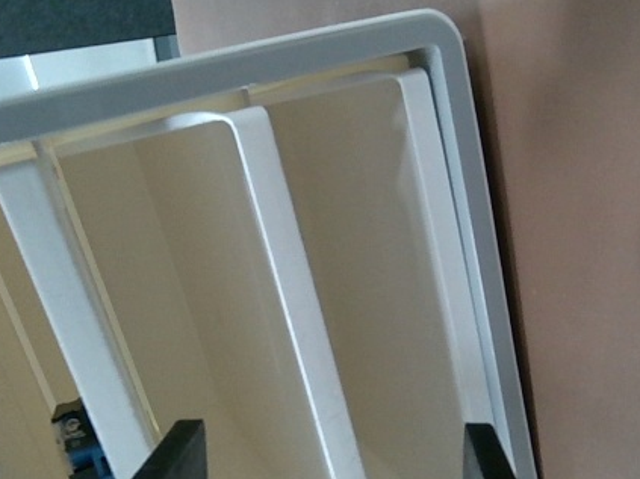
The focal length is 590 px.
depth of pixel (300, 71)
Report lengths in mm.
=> Roughly 190mm
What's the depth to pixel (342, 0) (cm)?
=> Roughly 29.8cm
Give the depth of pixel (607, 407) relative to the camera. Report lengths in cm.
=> Roughly 20.6cm
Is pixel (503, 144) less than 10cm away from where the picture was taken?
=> Nope
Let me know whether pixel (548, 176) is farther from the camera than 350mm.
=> Nope
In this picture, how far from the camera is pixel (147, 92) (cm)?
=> Roughly 17.3cm
